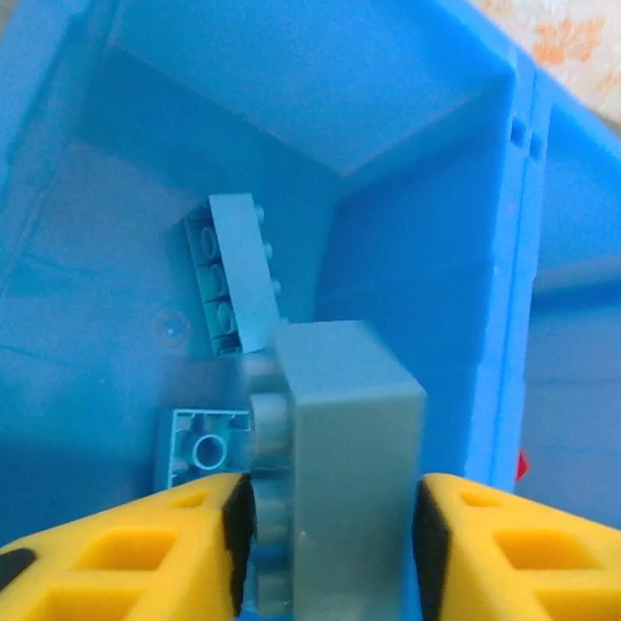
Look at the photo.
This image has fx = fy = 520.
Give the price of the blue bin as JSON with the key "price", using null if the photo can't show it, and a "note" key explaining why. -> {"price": null, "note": "The photo doesn't show what the bin cost, so I can't tell."}
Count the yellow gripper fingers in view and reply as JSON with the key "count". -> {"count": 2}
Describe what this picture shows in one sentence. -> A gripper with yellow, black-tipped fingers holds a teal toy brick over a blue plastic bin where more teal bricks lie.
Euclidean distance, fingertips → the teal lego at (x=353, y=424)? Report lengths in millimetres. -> 24 mm
